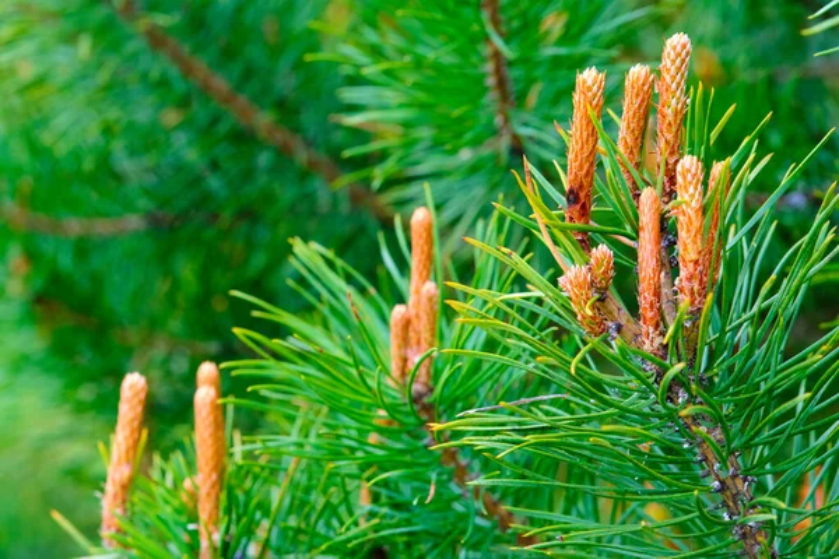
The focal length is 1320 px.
**Question:** Check whether the width of the pine twig at (420,345) is under 3 centimeters. Write 1 for yes and 0 for no.
**Answer:** 1

**Question:** what is distance of the orange pine cone at (583,148) to the camera
**Answer:** 30.3 centimeters

**Question:** What's your best estimate of how long the orange pine cone at (583,148) is?
**Answer:** 4.1 centimeters

**Question:** Quick one: depth of the pine twig at (420,345)?
**Answer:** 37.5 centimeters

